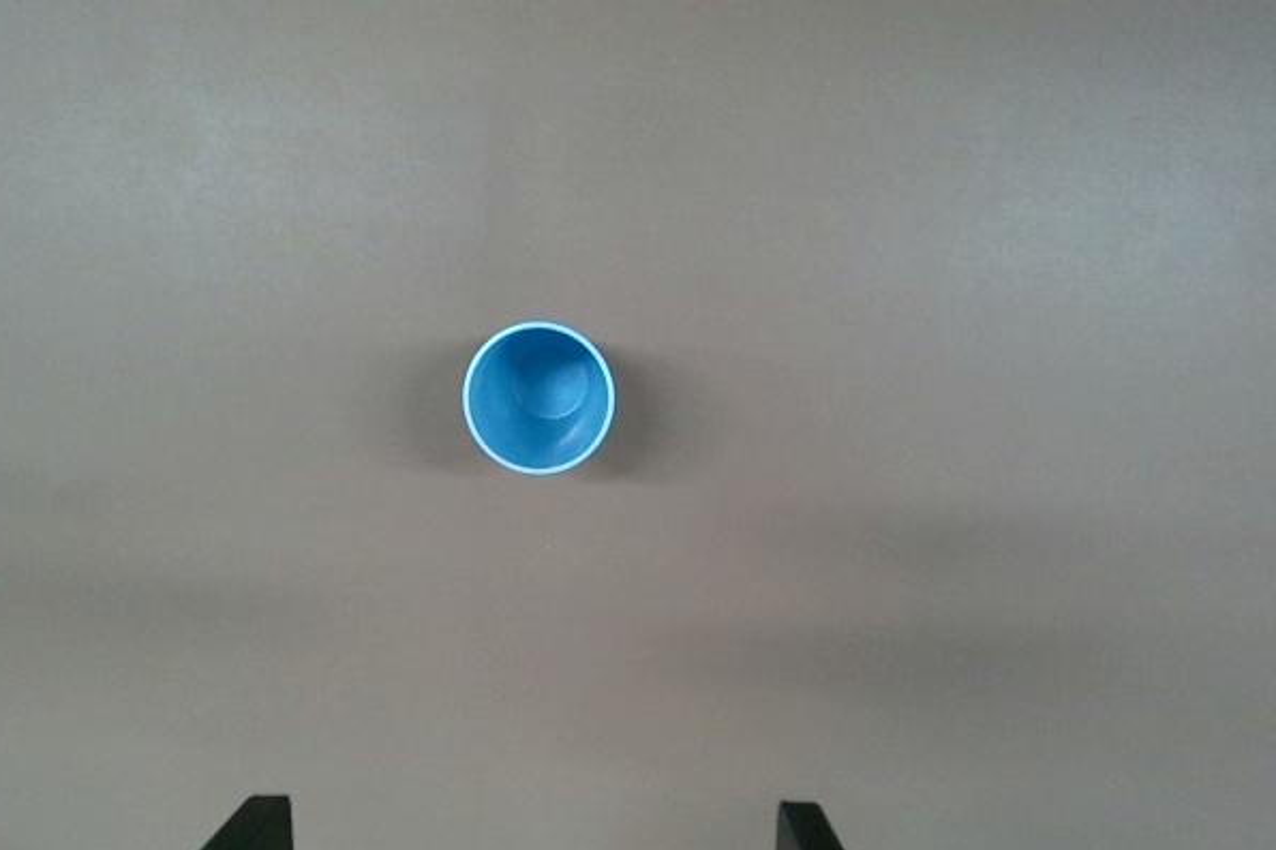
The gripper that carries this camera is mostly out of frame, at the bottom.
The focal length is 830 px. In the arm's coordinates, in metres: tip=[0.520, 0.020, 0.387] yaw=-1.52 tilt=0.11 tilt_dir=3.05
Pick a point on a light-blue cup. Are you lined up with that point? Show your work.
Light-blue cup: pixel (540, 386)
Going straight down, the gripper lands at: (582, 475)
Gap right in the image ≈ -0.026 m
Gap up in the image ≈ 0.057 m
Image right, in the arm's axes = (cos(yaw), sin(yaw)) = (cos(-1.52), sin(-1.52)) = (0.051, -0.999)
Image up, in the arm's axes = (-sin(yaw), cos(yaw)) = (0.999, 0.051)
Move = gap right × image right + gap up × image up = -0.026 × (0.051, -0.999) + 0.057 × (0.999, 0.051) = (0.056, 0.029) m
Goal = tip + move = (0.520, 0.020) + (0.056, 0.029) = (0.576, 0.049) m
Distance to move = √(0.056² + 0.029²) = 0.063 m
Lined up (within 0.02 m)? 0.063 ≥ 0.02, so no
